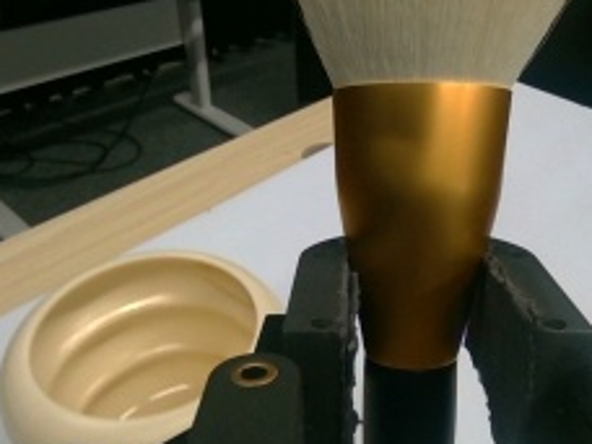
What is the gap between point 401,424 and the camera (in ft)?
0.305

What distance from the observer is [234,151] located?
575mm

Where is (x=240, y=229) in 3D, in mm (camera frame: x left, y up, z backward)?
(40, -6, -428)

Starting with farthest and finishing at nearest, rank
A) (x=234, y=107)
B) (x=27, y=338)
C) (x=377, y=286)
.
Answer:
(x=234, y=107), (x=27, y=338), (x=377, y=286)

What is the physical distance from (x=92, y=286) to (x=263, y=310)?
7.3 cm

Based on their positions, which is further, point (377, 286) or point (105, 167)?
point (105, 167)

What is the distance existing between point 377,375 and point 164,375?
0.202 m

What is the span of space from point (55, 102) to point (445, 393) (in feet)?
7.628

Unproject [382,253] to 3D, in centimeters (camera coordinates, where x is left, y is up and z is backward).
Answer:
(-1.4, -0.5, -8.9)

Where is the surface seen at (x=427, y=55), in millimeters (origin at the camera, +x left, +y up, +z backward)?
(-19, 24, -82)

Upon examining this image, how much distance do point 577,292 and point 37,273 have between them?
383mm

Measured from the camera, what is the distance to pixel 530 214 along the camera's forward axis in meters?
0.441

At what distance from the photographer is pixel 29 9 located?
1787mm

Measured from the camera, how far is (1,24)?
1.742 meters

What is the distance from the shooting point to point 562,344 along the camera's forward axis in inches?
2.64

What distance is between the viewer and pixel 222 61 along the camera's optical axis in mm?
2494

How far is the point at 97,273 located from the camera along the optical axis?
0.234m

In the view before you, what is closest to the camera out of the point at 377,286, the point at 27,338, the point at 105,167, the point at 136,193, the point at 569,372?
the point at 569,372

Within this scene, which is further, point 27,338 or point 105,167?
point 105,167

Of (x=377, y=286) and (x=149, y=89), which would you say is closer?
(x=377, y=286)

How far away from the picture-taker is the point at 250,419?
61mm

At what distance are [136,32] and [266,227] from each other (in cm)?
160.7

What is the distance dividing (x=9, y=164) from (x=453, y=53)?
199.6 cm
